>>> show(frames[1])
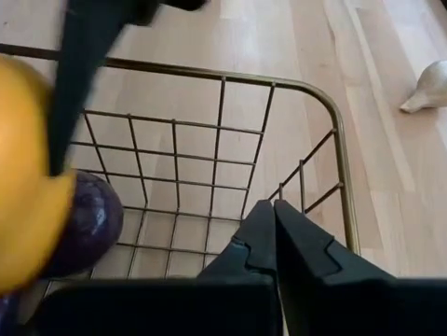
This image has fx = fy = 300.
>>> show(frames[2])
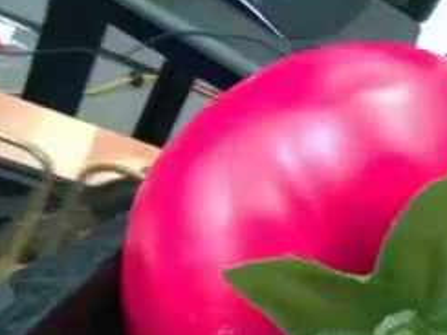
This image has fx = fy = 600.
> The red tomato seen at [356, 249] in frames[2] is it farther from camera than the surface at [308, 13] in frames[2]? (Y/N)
N.
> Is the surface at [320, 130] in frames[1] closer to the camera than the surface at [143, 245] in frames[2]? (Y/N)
N.
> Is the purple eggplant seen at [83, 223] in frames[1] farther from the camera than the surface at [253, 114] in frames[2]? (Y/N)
Y.
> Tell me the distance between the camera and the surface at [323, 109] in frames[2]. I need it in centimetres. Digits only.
7.3
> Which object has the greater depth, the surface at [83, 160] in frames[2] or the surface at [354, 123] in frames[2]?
surface at [83, 160] in frames[2]
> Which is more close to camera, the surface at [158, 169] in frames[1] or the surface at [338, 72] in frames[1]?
surface at [158, 169] in frames[1]
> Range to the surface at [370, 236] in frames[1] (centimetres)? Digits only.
23.8
